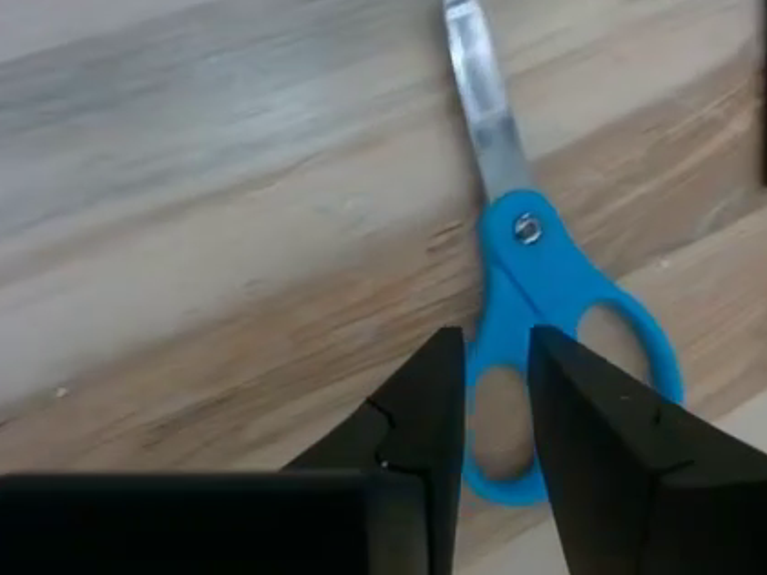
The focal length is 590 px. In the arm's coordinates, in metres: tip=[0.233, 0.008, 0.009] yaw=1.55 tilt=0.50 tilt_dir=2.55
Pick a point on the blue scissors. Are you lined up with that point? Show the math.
Blue scissors: pixel (545, 282)
Where the gripper would land: (477, 348)
Offset right in the picture ≈ 0.015 m
Offset up in the picture ≈ 0.013 m
Picture right, in the arm's axes = (cos(yaw), sin(yaw)) = (cos(1.55), sin(1.55)) = (0.021, 1.000)
Picture up, in the arm's axes = (-sin(yaw), cos(yaw)) = (-1.000, 0.021)
Move = offset right · picture right + offset up · picture up = 0.015 · (0.021, 1.000) + 0.013 · (-1.000, 0.021) = (-0.013, 0.015) m
Goal = tip + move = (0.233, 0.008) + (-0.013, 0.015) = (0.220, 0.023) m
Length of the move = √((-0.013)² + 0.015²) = 0.01985 m
Lined up (within 0.02 m)? 0.01985 < 0.02, so yes
